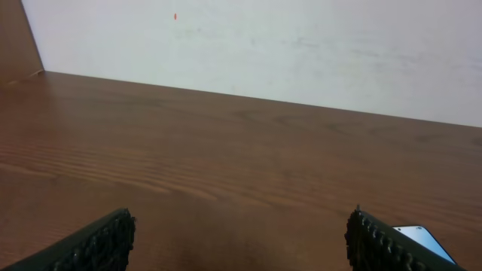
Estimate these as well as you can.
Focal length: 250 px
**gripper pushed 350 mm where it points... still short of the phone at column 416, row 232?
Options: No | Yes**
No

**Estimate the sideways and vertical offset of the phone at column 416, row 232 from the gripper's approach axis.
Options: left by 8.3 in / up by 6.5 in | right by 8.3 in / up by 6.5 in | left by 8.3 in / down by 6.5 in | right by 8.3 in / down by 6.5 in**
right by 8.3 in / down by 6.5 in

